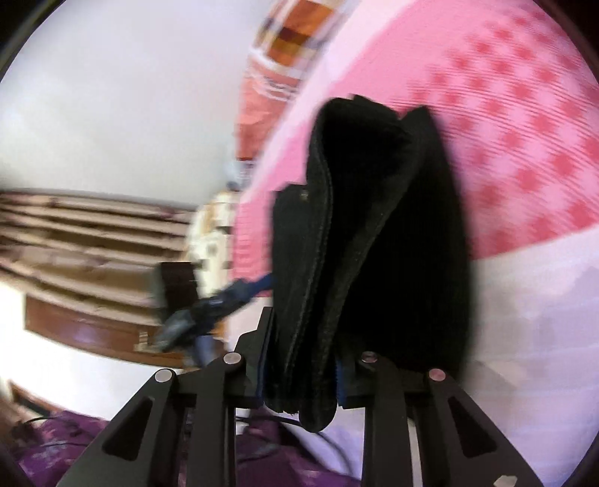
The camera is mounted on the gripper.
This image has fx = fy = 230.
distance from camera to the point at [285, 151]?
approximately 17.3 inches
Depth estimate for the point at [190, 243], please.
approximately 41.2 inches
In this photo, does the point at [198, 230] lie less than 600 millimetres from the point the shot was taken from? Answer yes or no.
no
